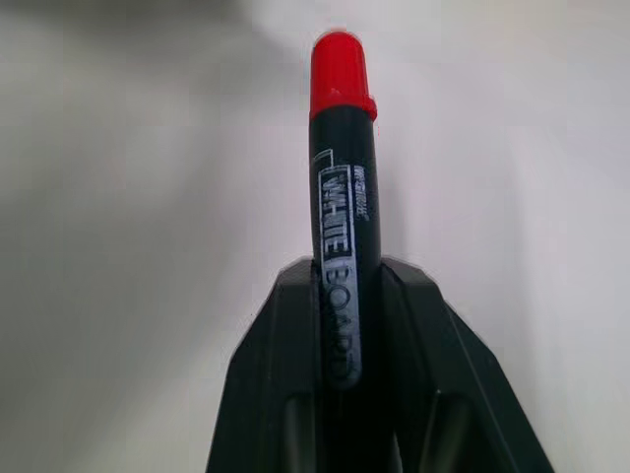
**Question:** Depth comparison between the spot at (491, 357) and the red marker @ (344, 247): which is farther?
Options: the red marker @ (344, 247) | the spot at (491, 357)
**Answer:** the red marker @ (344, 247)

**Question:** Would you say the spot at (361, 52) is behind the spot at (399, 278), depth-wise, from the camera's view?
Options: No | Yes
**Answer:** Yes

**Question:** If you measured from the camera, would the spot at (328, 79) or the spot at (454, 313) be closer?
Options: the spot at (454, 313) | the spot at (328, 79)
**Answer:** the spot at (454, 313)

**Question:** I'd like the distance from the camera to the spot at (434, 317).
Options: 0.7 inches | 4.9 inches | 2.6 inches | 1.3 inches
**Answer:** 2.6 inches

**Question:** What depth does the camera see the spot at (414, 299) at?
Options: 2.7 inches | 1.4 inches
**Answer:** 2.7 inches

**Question:** Determine the distance from the spot at (491, 357) to the red marker @ (344, 247).
Options: 2.0 inches | 1.4 inches
**Answer:** 1.4 inches

**Question:** The spot at (399, 278) is how far from the spot at (454, 313)?
Options: 1.1 inches | 0.5 inches | 2.3 inches
**Answer:** 0.5 inches

